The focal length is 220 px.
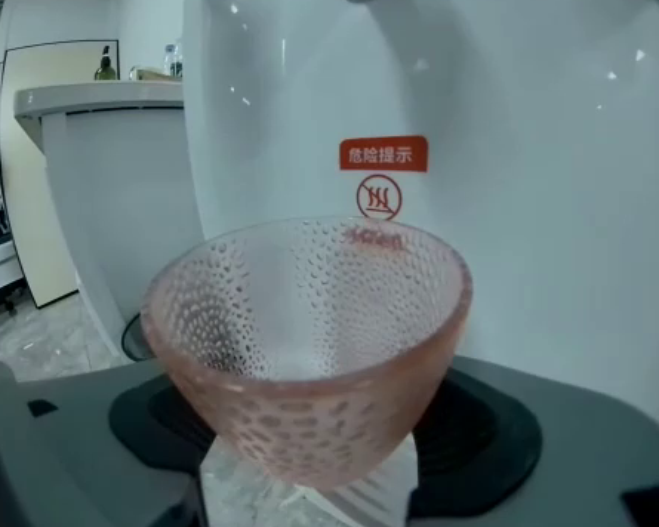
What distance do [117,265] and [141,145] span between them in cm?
27.1

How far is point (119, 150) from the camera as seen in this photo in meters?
0.316

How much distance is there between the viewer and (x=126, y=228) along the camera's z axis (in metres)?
0.373

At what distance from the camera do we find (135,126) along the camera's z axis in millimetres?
327

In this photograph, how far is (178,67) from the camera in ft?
1.282

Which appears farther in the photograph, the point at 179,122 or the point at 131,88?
the point at 179,122

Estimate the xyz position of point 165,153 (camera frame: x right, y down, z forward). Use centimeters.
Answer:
(-38.4, -25.1, 40.5)

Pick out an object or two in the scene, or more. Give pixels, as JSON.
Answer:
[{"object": "cup", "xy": [308, 335]}]

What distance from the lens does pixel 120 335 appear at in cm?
37.1

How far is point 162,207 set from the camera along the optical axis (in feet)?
1.428

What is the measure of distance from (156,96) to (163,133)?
88 mm

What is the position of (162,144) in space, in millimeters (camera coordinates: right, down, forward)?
(-387, -269, 393)

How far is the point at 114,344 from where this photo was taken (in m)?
0.358

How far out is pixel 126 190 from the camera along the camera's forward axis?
1.164 feet

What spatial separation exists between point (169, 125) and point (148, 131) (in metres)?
0.054

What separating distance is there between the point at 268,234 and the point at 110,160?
50.7 centimetres
